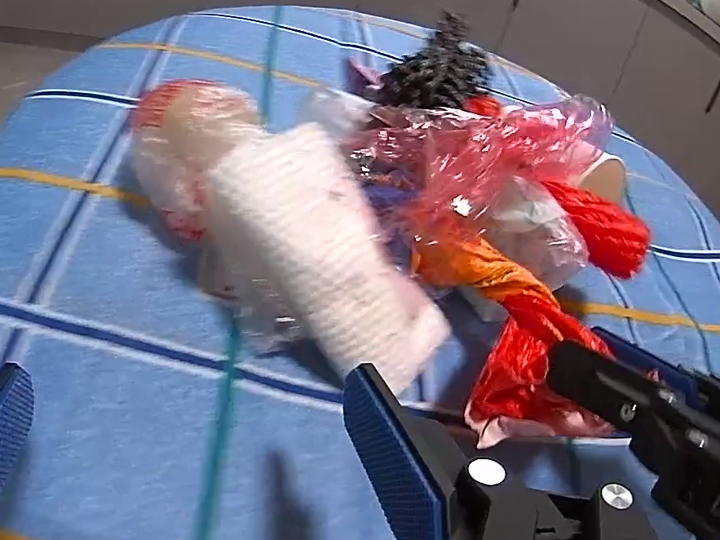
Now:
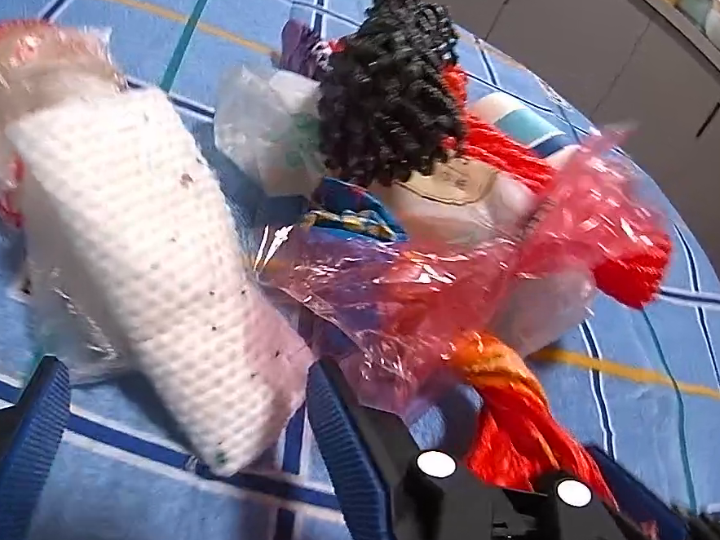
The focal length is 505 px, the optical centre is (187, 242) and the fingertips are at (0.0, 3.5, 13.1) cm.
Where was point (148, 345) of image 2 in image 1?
[314, 318]
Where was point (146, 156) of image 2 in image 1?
[305, 181]
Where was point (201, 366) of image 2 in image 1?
[352, 330]
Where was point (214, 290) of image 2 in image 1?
[360, 275]
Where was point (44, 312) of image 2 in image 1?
[243, 303]
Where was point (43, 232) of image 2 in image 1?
[234, 244]
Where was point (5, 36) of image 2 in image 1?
[176, 95]
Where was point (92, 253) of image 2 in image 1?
[272, 255]
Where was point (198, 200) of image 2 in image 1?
[345, 209]
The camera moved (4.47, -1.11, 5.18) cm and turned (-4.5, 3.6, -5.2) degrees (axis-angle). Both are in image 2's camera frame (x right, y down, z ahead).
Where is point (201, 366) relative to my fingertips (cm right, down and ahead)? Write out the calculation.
Match in image 1: (352, 330)
Lens distortion: too large to triangulate
Estimated depth: about 12.1 cm
Right of the camera = (x - centre x) * depth / focal length = (201 - 187) * 12.1 / 505 = 0.3 cm
Down from the camera = (y - centre y) * depth / focal length = (366 - 242) * 12.1 / 505 = 3.0 cm
From the fingertips = (right, down, depth) - fingertips = (0.3, 3.0, 12.1) - (0.0, 3.5, 13.1) = (0.3, -0.5, -1.0) cm
Would the fingertips close on that exact spot? yes
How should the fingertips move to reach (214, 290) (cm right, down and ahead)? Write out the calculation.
Match in image 1: (360, 275)
Lens distortion: too large to triangulate
Estimated depth: about 12.4 cm
Right of the camera = (x - centre x) * depth / focal length = (214 - 187) * 12.4 / 505 = 0.7 cm
Down from the camera = (y - centre y) * depth / focal length = (290 - 242) * 12.4 / 505 = 1.2 cm
From the fingertips = (right, down, depth) - fingertips = (0.7, 1.2, 12.4) - (0.0, 3.5, 13.1) = (0.7, -2.3, -0.7) cm
Would the fingertips close on that exact spot? no
